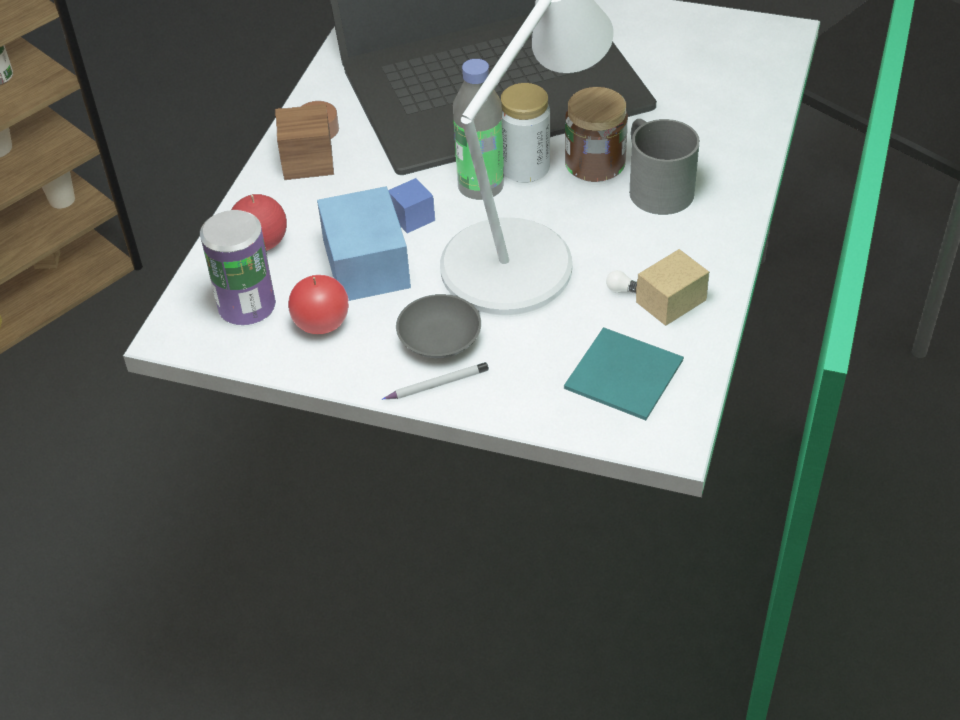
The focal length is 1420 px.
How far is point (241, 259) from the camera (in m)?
1.52
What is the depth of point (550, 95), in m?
1.84
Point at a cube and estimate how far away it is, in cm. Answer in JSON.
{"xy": [304, 142], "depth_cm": 172.6}
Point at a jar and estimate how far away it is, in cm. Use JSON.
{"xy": [596, 134], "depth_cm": 168.3}
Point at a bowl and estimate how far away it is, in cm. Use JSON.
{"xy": [438, 325], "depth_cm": 158.2}
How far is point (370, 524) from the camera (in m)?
2.48
